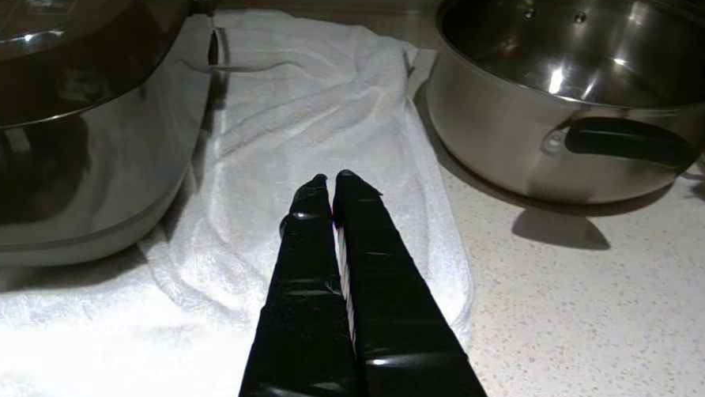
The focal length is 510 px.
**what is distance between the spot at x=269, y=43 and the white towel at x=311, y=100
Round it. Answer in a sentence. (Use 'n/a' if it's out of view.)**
In the real scene, the spot at x=269, y=43 and the white towel at x=311, y=100 are separated by 11 centimeters, point to point.

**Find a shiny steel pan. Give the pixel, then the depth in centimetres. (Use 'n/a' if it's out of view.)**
x=586, y=77, 56 centimeters

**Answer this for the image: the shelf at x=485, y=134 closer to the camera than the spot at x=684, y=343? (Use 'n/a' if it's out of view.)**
n/a

